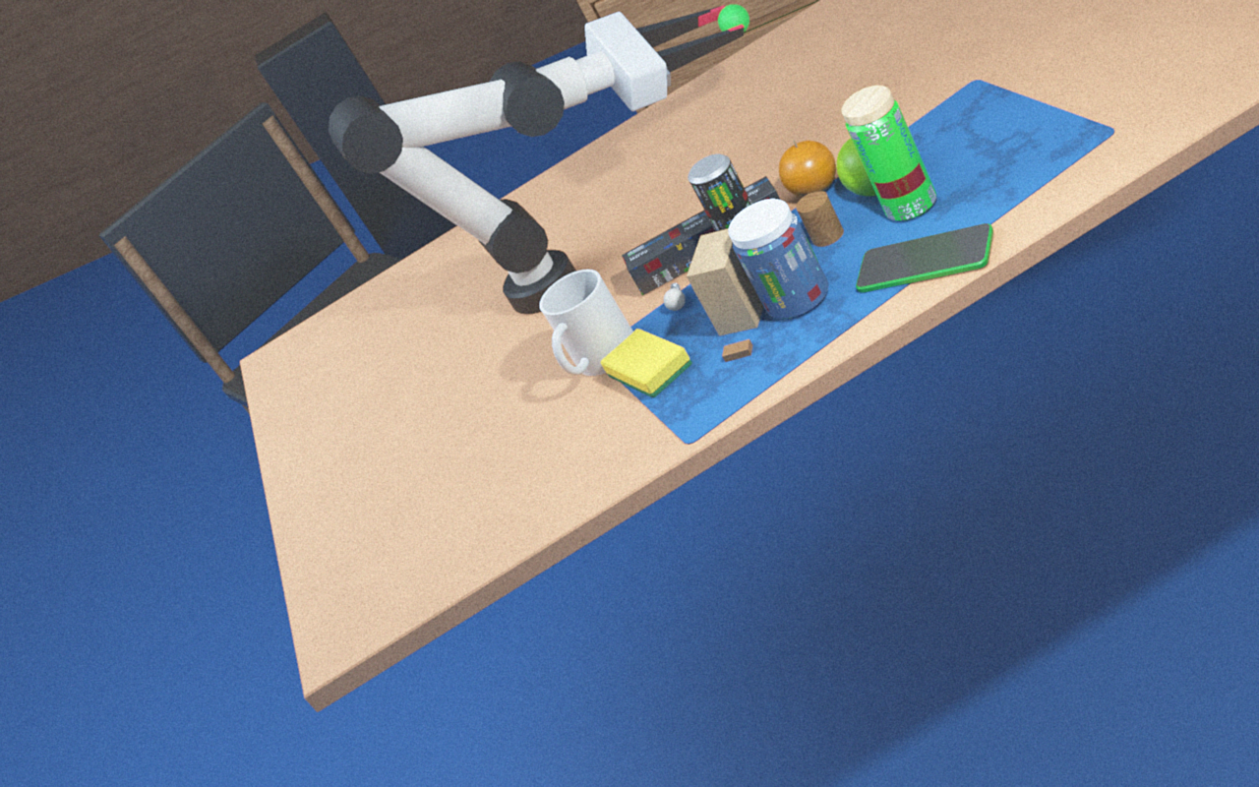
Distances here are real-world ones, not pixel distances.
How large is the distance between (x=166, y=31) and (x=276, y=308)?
43.52 inches

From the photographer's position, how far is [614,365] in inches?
70.58

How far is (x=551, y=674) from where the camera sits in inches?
109.57

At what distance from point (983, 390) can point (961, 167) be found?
1.067m

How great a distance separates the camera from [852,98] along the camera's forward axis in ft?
5.696

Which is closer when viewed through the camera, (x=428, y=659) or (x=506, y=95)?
(x=506, y=95)

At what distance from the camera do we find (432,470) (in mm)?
1855

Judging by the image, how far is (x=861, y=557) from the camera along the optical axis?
8.679 ft

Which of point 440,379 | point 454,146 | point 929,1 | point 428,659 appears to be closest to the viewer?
point 440,379

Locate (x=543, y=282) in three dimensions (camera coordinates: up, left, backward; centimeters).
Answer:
(14.0, 10.9, -199.9)

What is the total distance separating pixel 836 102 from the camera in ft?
6.806

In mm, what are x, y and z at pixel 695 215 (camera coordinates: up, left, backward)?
(218, -81, -1930)

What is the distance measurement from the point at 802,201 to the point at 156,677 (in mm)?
2118

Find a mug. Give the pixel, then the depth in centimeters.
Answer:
(583, 322), 179.5 centimeters

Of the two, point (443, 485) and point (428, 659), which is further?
point (428, 659)

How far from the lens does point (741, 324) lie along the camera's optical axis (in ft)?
5.787

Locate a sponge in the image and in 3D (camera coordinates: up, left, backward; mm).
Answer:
(646, 363), at (34, -19, -1765)

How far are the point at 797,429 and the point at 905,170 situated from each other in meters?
1.281

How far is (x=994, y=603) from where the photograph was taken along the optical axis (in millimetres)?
2435
